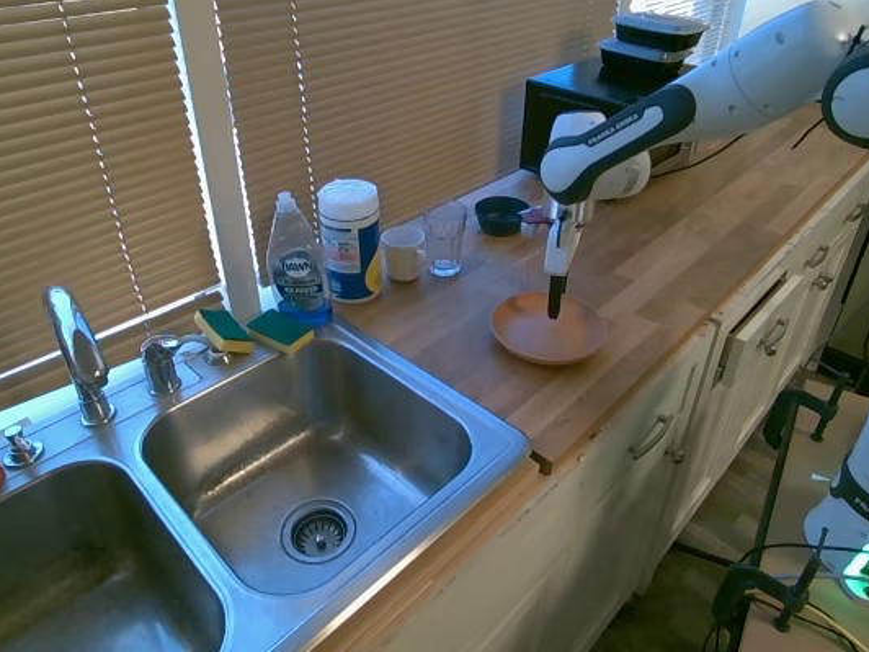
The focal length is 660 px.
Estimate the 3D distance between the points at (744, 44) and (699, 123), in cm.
9.9
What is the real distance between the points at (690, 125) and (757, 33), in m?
0.122
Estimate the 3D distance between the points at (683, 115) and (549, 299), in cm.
41.4
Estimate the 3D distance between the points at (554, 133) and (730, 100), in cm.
31.5
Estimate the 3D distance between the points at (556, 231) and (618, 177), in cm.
12.7
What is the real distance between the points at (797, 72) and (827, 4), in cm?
7.6
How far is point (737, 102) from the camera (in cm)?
78.3
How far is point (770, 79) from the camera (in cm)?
74.2
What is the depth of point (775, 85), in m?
0.743
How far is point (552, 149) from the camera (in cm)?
95.9
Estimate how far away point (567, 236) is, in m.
1.039
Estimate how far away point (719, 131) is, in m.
0.820
